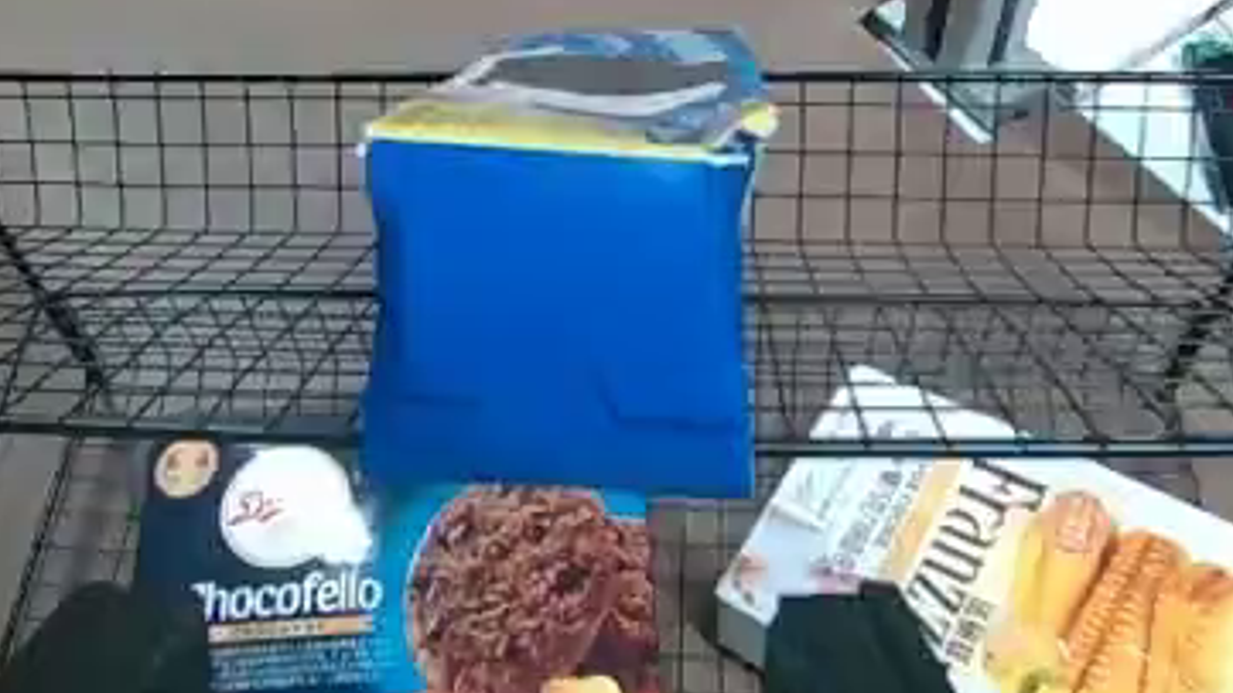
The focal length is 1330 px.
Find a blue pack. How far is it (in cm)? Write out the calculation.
Pixel: (558, 189)
Endpoints: (381, 247), (743, 266)
Size in the image = sqrt((743 - 381)**2 + (266 - 247)**2) = 362 px
Real size ~ 5.1 cm
Distance from the camera = focal length * real size / size in the image = 1330 * 5.1 / 362 = 18.7 cm
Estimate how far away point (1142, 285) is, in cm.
50.5
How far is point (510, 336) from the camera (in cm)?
19.0
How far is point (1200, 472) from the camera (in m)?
0.452
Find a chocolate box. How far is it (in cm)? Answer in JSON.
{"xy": [432, 650], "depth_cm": 37.1}
